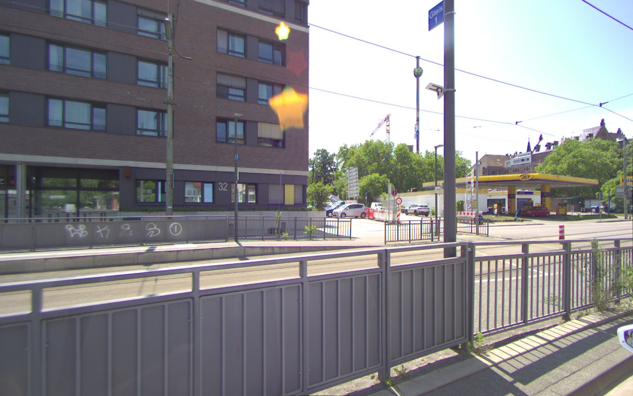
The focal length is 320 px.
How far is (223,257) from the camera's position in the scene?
385 inches

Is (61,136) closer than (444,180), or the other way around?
(444,180)

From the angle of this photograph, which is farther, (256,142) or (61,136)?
(256,142)

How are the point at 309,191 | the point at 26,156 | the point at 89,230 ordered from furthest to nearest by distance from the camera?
the point at 309,191
the point at 26,156
the point at 89,230

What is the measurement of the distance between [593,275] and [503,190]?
74.5 metres

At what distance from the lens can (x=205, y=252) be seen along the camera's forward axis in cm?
986

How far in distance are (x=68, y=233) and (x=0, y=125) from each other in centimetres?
1151

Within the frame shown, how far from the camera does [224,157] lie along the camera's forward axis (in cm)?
2171

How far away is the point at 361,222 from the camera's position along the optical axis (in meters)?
25.7

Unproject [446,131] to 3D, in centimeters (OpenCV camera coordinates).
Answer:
(118, -61, 298)

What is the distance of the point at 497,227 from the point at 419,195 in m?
28.7

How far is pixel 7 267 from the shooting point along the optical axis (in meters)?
7.68

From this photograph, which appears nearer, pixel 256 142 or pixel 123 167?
pixel 123 167

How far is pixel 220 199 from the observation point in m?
21.7

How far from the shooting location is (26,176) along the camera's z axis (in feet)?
60.7

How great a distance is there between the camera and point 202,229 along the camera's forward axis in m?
12.0

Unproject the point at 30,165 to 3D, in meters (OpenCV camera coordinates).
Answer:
(-16.56, -1.92, 18.61)

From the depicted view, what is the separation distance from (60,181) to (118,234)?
40.8 feet

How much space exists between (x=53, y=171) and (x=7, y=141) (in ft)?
9.25

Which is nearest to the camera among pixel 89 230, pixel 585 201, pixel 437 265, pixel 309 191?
pixel 437 265

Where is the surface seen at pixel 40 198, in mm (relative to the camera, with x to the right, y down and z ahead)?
(-16204, -84, 18851)

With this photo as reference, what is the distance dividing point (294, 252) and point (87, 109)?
1602cm

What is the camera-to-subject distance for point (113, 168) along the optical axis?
67.4 ft
